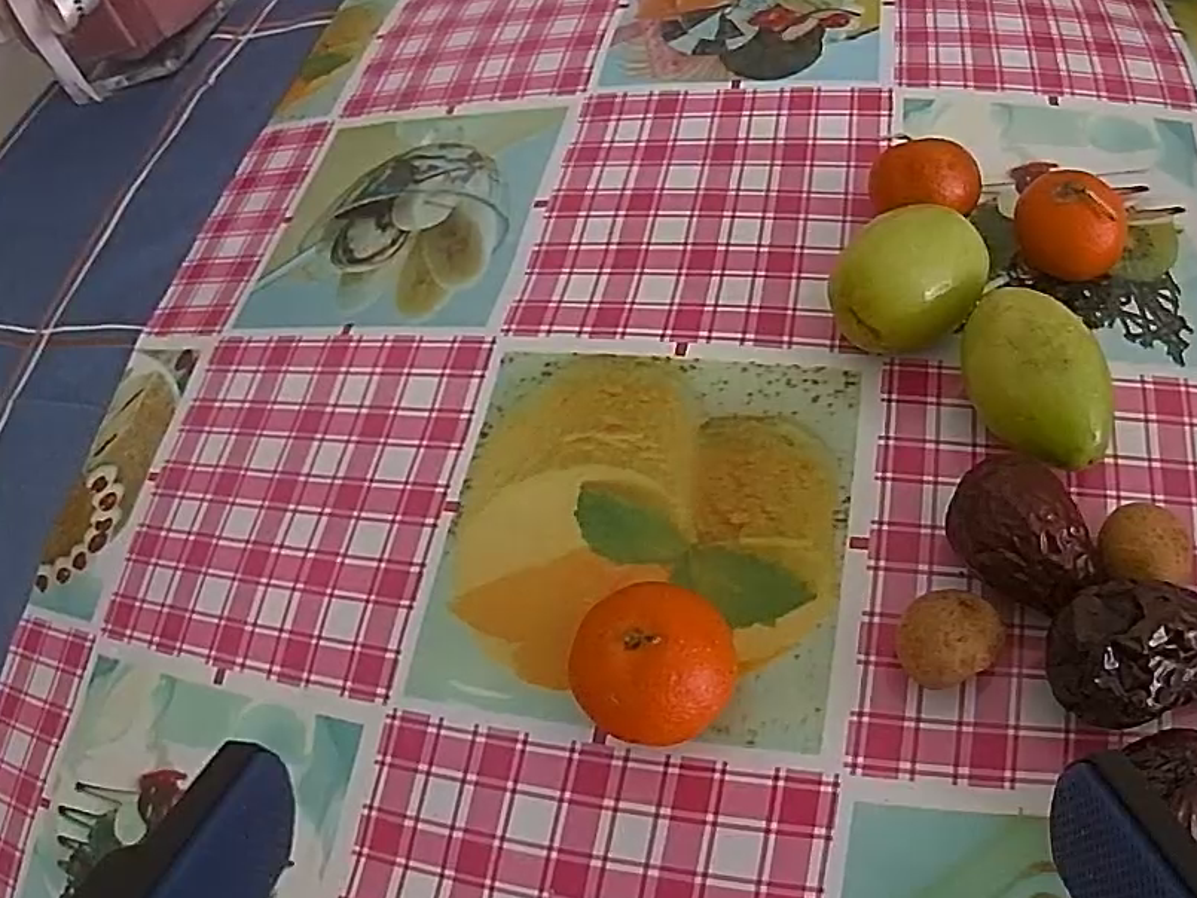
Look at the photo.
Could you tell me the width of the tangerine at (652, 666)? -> That'd be about 1.5 inches.
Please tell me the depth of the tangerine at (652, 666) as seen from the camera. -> Roughly 7.9 inches.
